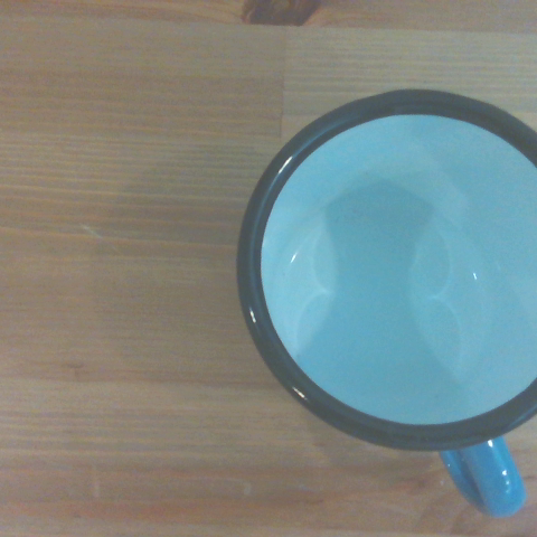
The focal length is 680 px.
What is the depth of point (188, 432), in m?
0.242
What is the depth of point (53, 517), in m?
0.238
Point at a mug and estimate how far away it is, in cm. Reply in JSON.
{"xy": [421, 260], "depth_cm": 24.5}
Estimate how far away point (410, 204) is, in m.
0.245
